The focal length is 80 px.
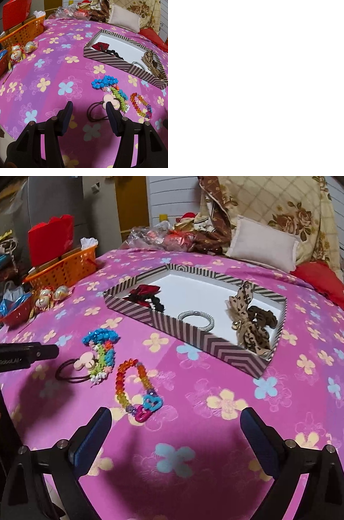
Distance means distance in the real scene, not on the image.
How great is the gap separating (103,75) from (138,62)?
0.18m

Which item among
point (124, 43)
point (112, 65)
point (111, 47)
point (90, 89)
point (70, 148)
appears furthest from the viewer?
point (124, 43)

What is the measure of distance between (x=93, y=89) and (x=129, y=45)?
0.33 m

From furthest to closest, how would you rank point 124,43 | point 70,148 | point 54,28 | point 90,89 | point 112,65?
point 54,28 → point 124,43 → point 112,65 → point 90,89 → point 70,148

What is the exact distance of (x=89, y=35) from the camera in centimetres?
33.3

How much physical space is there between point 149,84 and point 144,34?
2.508ft

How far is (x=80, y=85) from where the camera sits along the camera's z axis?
0.19 metres

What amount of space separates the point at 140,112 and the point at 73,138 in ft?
0.55

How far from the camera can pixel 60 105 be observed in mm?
161

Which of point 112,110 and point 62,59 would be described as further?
point 62,59

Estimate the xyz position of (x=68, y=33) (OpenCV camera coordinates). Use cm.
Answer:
(-8.5, -26.7, 35.8)

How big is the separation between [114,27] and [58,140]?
698 millimetres

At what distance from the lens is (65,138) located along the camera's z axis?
0.12 meters

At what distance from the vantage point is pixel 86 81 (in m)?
0.20

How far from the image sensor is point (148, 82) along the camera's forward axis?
203 mm

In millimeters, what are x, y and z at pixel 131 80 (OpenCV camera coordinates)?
(140, -11, 207)

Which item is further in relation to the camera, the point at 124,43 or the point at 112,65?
the point at 124,43

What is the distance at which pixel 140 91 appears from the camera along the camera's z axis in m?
0.19

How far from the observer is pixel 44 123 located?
73 mm

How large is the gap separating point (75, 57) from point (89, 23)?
1.600 ft

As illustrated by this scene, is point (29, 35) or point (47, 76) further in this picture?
point (29, 35)

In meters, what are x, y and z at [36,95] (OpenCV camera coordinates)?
(-0.115, 0.028, 0.168)

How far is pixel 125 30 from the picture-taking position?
0.47 meters
